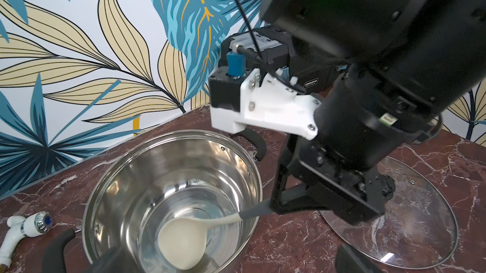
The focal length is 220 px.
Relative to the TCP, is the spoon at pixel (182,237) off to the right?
No.
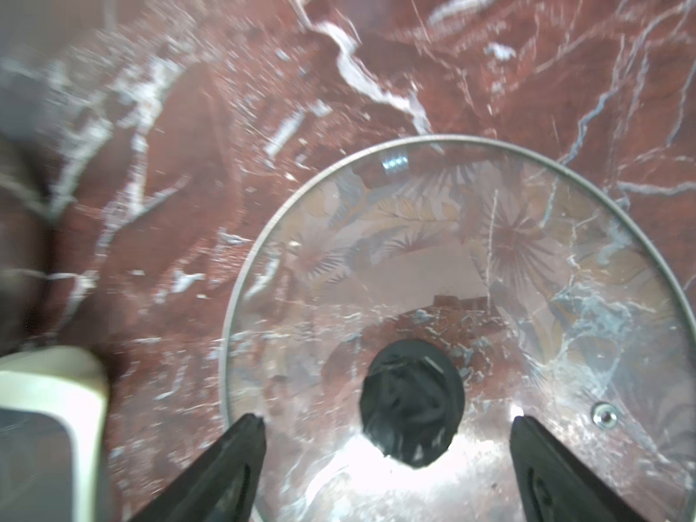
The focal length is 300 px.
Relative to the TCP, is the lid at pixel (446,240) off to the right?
Yes.
